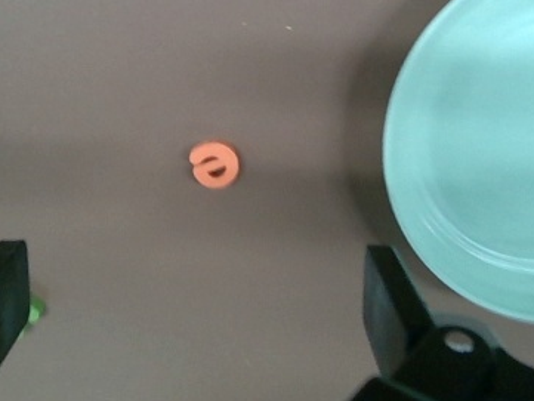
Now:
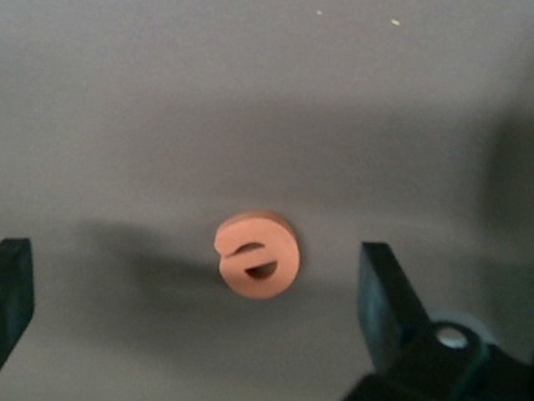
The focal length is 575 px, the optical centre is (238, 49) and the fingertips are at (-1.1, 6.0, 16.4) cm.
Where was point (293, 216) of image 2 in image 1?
[235, 140]
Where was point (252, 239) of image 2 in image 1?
[211, 155]
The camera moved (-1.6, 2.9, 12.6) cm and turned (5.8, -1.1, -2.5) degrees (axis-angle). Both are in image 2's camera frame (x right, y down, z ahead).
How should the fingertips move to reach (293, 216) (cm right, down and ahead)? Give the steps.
Match in image 1: (235, 140)
Lens distortion: small
Without the rotation = (235, 140) rotated by (-5.8, 1.1, 2.5) degrees = (241, 201)
Parallax in x = 241 - 293 = -52 px
Pixels from centre = 241 - 238 = 3 px
Depth = (focal length · move right - pixels from centre · move ahead) / parallax = (575 · (-1.6) - 3 · 12.6) / (-52) = (-920 - 37.8) / (-52) = -957.8 / (-52) = 18.4 cm
Right of the camera = (x - centre x) · depth / focal length = (293 - 238) · 18.4 / 575 = 1.8 cm
Down from the camera = (y - centre y) · depth / focal length = (216 - 49) · 18.4 / 575 = 5.3 cm
From the fingertips = (right, down, depth) - fingertips = (1.8, 5.3, 18.4) - (-1.1, 6.0, 16.4) = (2.9, -0.7, 2.0) cm
If I closed now, would that point be between the fingertips? no
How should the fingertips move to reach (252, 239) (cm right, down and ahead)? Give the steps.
Match in image 1: (211, 155)
Lens distortion: small
Without the rotation = (211, 155) rotated by (-5.8, 1.1, 2.5) degrees = (216, 215)
Parallax in x = 216 - 252 = -36 px
Pixels from centre = 216 - 238 = -22 px
Depth = (focal length · move right - pixels from centre · move ahead) / parallax = (575 · (-1.6) - (-22) · 12.6) / (-36) = (-920 - (-277.2)) / (-36) = -642.8 / (-36) = 17.9 cm
Right of the camera = (x - centre x) · depth / focal length = (252 - 238) · 17.9 / 575 = 0.4 cm
Down from the camera = (y - centre y) · depth / focal length = (239 - 49) · 17.9 / 575 = 5.9 cm
From the fingertips = (right, down, depth) - fingertips = (0.4, 5.9, 17.9) - (-1.1, 6.0, 16.4) = (1.5, -0.1, 1.5) cm
If I closed now, would that point be between the fingertips? maybe
